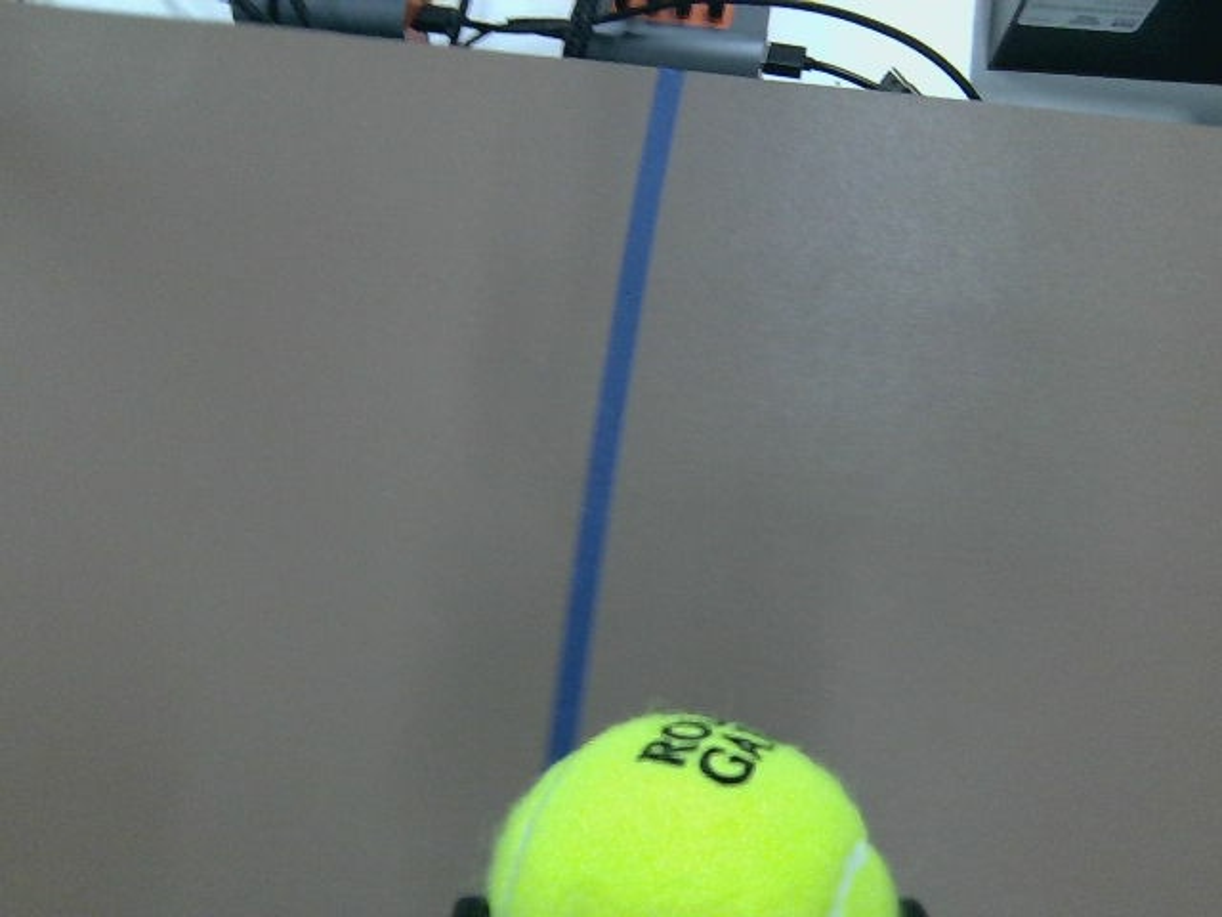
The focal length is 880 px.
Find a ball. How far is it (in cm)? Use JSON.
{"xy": [680, 812], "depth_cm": 12.3}
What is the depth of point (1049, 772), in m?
0.281
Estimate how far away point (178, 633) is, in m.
0.325
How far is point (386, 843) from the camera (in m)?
0.305
